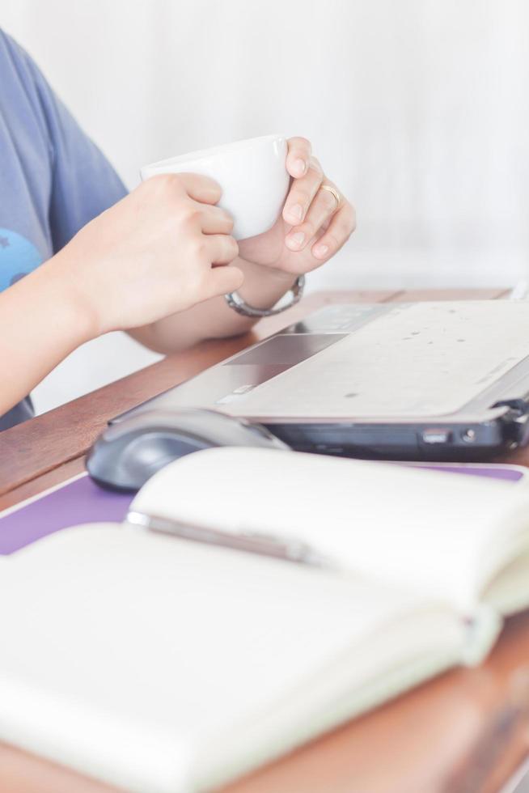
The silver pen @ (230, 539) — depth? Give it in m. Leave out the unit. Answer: 0.771
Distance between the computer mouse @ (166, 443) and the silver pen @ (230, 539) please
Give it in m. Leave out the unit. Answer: 0.128
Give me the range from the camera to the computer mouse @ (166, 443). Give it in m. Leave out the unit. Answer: 0.887
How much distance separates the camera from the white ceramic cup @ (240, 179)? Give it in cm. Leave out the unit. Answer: 106.1
